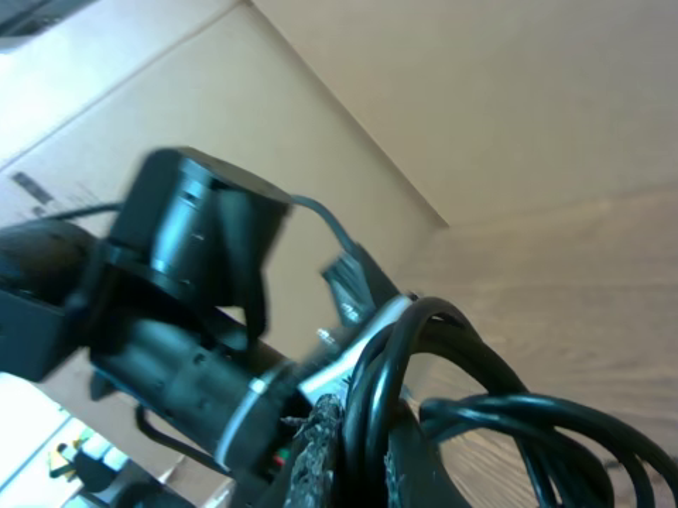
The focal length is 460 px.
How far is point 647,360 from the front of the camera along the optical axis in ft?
1.24

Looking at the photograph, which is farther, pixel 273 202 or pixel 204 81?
pixel 204 81

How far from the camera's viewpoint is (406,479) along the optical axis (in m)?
0.06

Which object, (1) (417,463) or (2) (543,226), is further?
(2) (543,226)

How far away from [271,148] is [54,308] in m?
0.81

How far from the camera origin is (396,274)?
1035 mm

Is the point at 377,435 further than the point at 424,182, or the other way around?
the point at 424,182

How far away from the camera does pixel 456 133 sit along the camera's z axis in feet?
2.44

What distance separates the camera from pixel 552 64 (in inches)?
20.54

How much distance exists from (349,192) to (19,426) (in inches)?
131.74

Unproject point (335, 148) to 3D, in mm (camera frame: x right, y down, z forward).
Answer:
(-6, -232, 1018)

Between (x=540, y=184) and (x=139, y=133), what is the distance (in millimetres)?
748

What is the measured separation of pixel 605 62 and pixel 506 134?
7.77 inches

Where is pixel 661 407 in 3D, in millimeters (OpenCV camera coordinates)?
(254, 121, 339)

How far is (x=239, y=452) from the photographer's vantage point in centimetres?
20.2

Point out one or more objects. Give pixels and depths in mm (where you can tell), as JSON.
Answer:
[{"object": "cables", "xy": [516, 411]}, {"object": "tan cardboard panel", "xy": [608, 99], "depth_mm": 502}]

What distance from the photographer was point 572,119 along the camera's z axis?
556mm

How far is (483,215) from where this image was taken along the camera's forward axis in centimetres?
86.6
